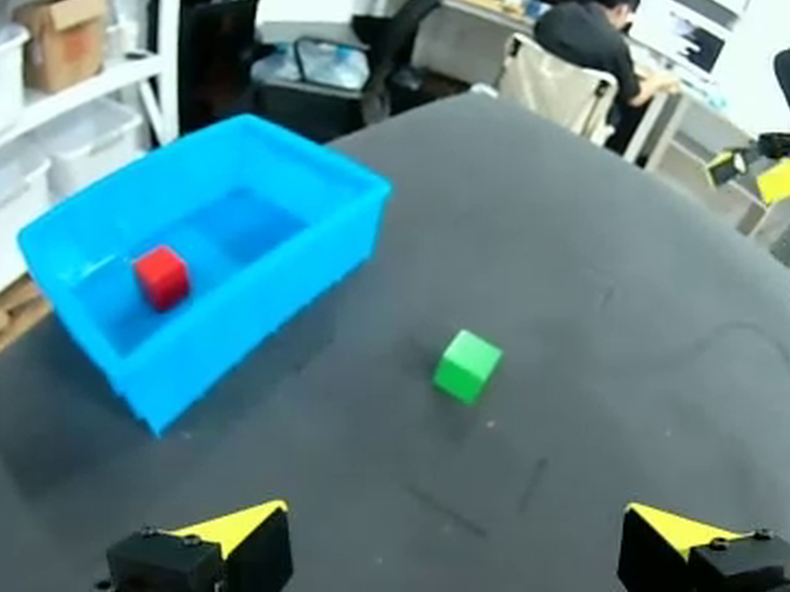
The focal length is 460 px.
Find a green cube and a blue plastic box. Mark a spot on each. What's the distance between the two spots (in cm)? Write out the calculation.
Green cube: pixel (469, 365), depth: about 28.4 cm
Blue plastic box: pixel (257, 317), depth: about 26.0 cm
Difference across the image: about 13.3 cm
Depth difference = 28.4 - 26.0 = 2.4 cm
Distance = sqrt(difference across the image^2 + depth difference^2) = sqrt(13.3^2 + 2.4^2) = 13.5 cm
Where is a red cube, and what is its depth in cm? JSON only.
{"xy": [159, 276], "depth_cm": 25.2}
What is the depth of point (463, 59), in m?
2.683
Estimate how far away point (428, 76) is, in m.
2.191
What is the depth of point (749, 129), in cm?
193.2
